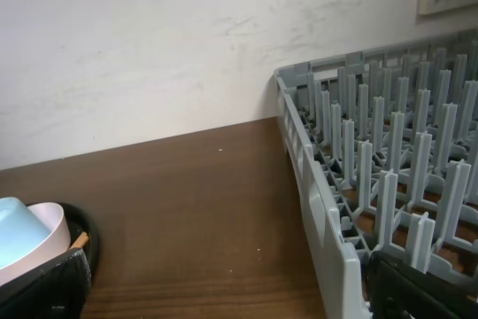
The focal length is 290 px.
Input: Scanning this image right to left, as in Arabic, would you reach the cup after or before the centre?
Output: after
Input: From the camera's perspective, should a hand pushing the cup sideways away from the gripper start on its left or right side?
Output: right
